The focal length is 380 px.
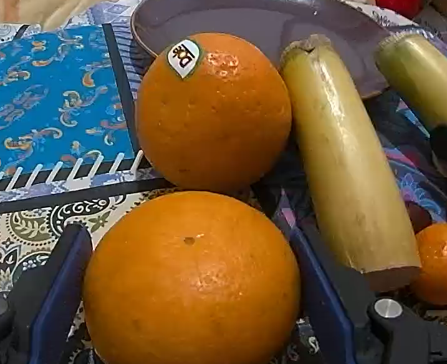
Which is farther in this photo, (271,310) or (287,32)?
(287,32)

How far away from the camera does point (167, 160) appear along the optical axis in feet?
0.48

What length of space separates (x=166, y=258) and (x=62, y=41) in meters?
0.22

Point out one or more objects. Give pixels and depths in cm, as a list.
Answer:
- large orange [191, 294]: 8.6 cm

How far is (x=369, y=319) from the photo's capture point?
7.7 centimetres

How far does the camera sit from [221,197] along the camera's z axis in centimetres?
11.2

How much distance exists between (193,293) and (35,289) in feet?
0.12

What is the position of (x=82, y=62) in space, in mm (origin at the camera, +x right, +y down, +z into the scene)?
(-90, -76, 227)

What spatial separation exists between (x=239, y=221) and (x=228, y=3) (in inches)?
10.12

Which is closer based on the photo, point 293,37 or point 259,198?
point 259,198

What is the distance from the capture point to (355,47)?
0.27m

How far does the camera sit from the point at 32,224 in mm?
145

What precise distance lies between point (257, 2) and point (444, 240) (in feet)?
0.85

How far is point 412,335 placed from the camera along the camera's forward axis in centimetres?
6.9

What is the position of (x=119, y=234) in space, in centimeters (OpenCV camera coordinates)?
(-2.8, 1.4, 10.0)

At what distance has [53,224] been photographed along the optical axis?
14.7 cm

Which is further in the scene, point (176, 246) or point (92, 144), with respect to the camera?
point (92, 144)

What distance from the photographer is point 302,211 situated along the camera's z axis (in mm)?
166
